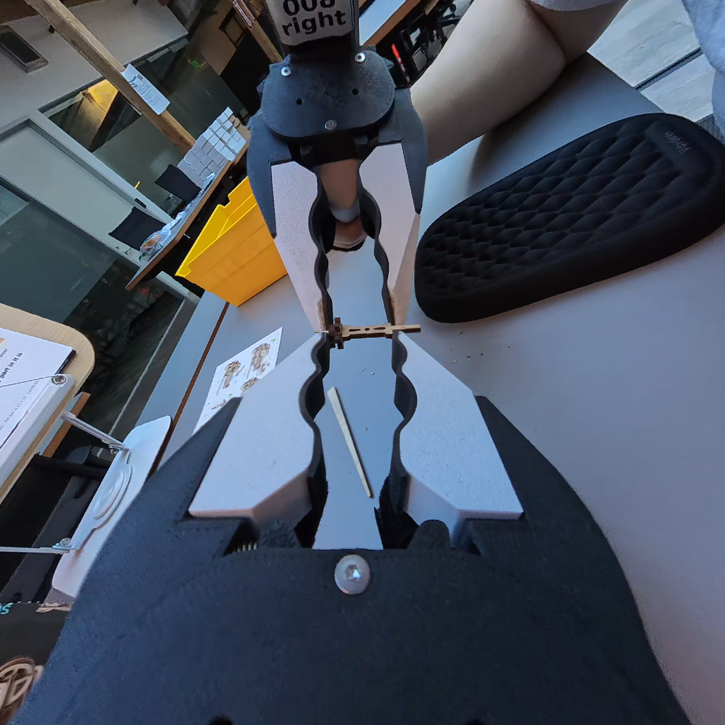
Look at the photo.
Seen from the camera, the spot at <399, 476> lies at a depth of 7 cm.
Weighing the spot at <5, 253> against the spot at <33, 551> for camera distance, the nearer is the spot at <33, 551>.
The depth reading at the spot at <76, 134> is 405 cm.
